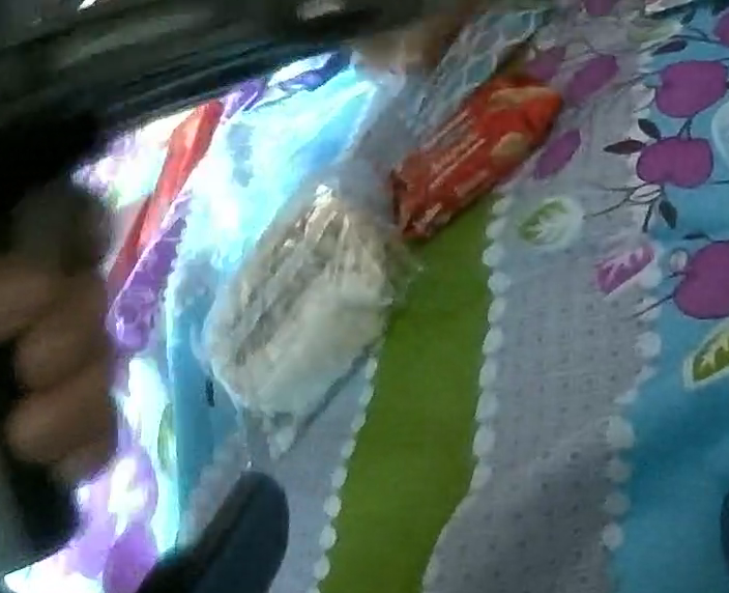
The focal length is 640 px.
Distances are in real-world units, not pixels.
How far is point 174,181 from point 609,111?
298mm

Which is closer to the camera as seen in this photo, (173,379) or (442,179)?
(442,179)

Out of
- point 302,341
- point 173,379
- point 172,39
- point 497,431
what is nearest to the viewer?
point 172,39

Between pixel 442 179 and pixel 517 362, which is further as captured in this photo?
pixel 442 179

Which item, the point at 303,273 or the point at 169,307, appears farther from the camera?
the point at 169,307

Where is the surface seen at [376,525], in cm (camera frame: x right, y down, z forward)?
(0.2, 5.8, 15.6)

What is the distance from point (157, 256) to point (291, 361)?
184mm

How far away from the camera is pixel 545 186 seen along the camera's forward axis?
16.5cm

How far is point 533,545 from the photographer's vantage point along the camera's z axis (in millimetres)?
121

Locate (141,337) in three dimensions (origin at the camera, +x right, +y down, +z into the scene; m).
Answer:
(-0.118, 0.020, 0.321)

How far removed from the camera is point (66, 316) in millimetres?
158

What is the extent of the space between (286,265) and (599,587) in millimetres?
143

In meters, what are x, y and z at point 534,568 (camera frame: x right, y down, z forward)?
(0.033, 0.056, 0.119)

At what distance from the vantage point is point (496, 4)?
0.788ft

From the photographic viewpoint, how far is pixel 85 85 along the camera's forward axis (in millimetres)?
119

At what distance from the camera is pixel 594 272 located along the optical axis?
14.3 cm

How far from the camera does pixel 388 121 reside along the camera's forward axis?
26.8 cm

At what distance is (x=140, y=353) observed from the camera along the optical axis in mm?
315

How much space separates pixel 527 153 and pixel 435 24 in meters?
0.103

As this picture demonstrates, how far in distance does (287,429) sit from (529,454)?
0.091 m

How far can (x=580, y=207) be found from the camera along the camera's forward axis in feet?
0.501

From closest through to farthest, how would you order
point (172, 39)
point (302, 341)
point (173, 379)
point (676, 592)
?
point (676, 592) < point (172, 39) < point (302, 341) < point (173, 379)

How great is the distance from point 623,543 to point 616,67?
0.139 meters
